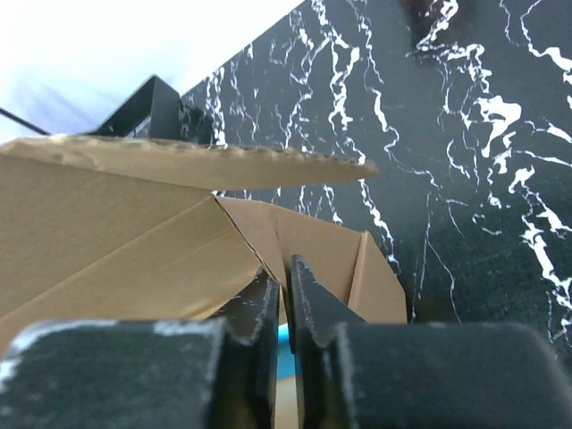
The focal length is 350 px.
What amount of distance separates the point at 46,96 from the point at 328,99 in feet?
1.86

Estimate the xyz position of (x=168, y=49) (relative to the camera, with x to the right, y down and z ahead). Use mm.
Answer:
(-211, -293, 604)

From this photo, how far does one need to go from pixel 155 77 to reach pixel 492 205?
0.54 meters

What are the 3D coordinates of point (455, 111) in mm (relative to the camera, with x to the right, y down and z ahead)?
(146, -95, 307)

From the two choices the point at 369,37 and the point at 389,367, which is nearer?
the point at 389,367

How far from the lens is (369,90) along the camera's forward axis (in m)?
0.38

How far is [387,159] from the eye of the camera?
1.081ft

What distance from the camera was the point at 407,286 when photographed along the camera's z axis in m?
0.27

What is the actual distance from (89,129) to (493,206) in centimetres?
76.6

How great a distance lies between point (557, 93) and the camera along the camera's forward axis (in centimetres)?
26.2

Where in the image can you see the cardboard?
(107,232)

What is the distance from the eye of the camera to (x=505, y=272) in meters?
0.24

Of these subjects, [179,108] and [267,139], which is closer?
[267,139]

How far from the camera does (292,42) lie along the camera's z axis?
1.648 ft

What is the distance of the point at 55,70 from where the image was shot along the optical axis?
24.05 inches

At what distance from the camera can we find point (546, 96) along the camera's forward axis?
0.870 feet

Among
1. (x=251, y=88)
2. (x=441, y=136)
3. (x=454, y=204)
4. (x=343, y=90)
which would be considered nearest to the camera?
(x=454, y=204)

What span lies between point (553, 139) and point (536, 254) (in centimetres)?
8.8
